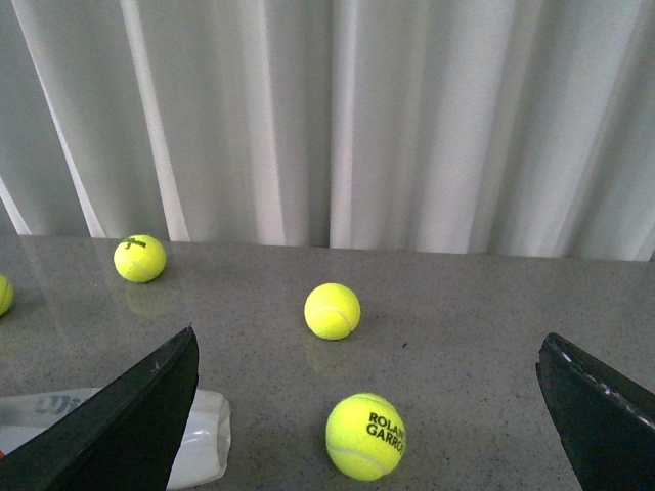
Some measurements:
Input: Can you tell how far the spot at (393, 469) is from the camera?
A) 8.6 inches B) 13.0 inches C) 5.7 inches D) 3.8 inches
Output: B) 13.0 inches
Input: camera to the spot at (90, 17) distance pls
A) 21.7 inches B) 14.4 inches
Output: A) 21.7 inches
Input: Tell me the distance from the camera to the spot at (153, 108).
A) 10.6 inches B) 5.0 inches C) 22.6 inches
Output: C) 22.6 inches
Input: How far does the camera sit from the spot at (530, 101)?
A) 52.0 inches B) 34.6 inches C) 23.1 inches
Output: C) 23.1 inches
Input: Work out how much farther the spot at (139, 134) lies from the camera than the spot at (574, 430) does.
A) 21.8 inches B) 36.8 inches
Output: A) 21.8 inches
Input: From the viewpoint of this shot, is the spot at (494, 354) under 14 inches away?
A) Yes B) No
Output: B) No
